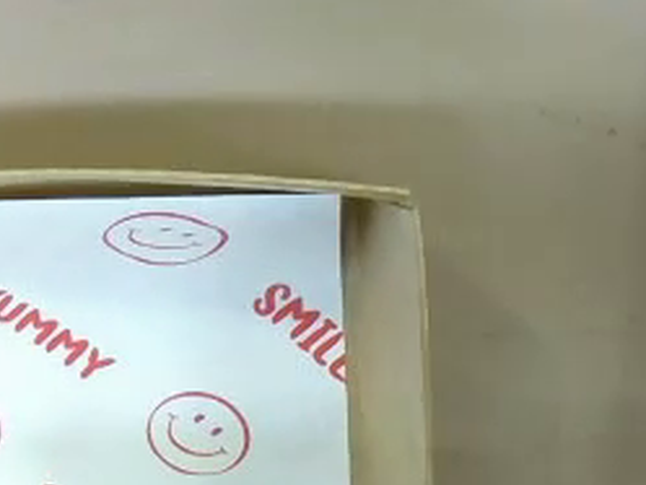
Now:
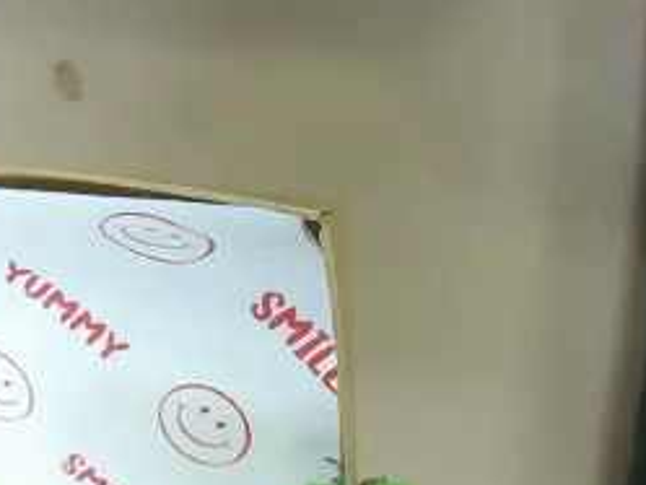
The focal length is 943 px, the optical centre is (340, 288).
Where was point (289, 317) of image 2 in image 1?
moved
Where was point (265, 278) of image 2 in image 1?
moved
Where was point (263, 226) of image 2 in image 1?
moved
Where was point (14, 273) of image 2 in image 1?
moved
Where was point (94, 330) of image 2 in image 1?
moved
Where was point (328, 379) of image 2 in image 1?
moved
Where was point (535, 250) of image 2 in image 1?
out of view
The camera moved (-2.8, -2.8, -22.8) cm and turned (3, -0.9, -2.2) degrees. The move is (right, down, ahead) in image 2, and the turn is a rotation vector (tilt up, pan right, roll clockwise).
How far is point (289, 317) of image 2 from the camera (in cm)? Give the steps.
Match in image 1: it moved, so can't triangulate
Estimated depth ≈ 14.8 cm
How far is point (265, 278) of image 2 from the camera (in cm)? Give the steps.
Match in image 1: it moved, so can't triangulate
Estimated depth ≈ 14.5 cm
